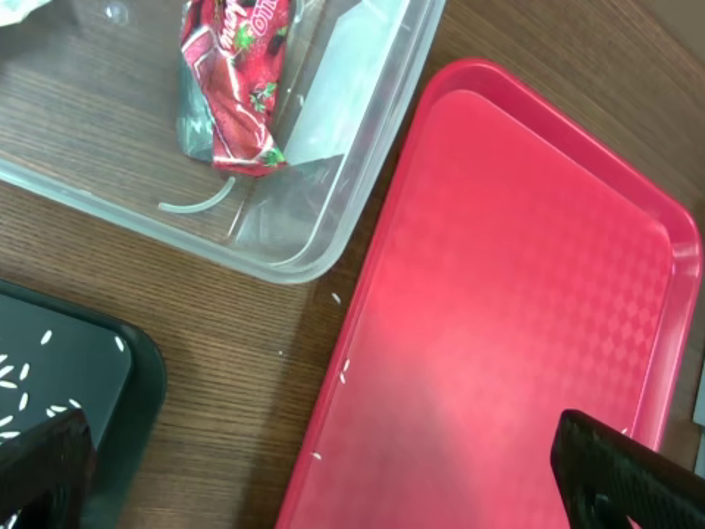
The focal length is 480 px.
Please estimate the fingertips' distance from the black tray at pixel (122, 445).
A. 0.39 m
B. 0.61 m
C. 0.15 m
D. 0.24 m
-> C
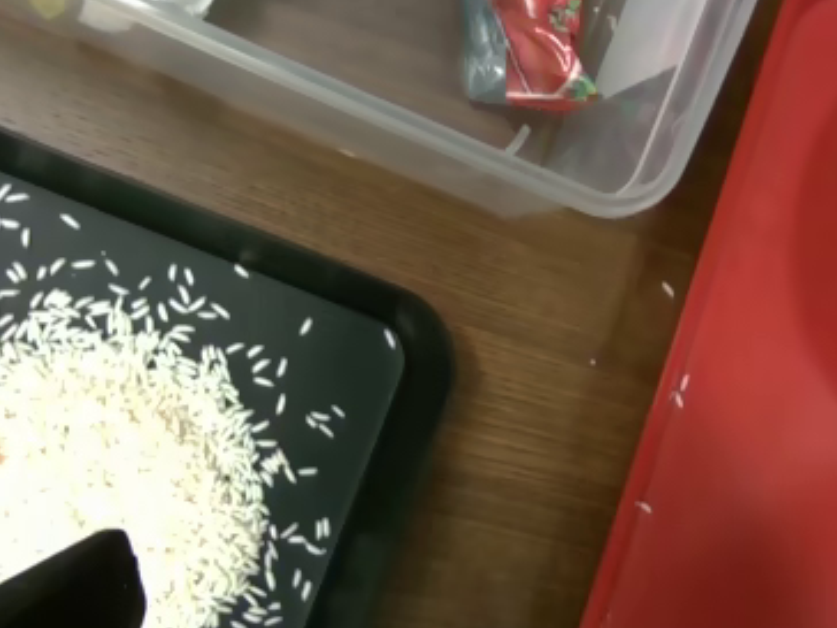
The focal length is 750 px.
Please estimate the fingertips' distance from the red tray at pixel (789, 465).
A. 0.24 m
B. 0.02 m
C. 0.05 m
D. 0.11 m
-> A
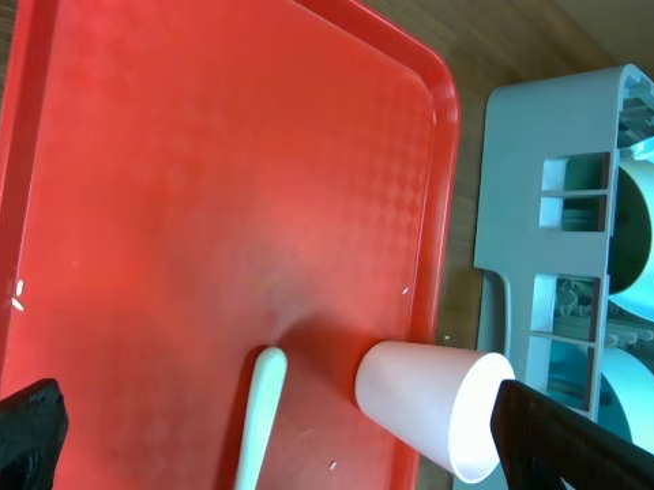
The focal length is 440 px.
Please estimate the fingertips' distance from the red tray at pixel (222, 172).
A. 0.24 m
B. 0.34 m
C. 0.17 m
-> C
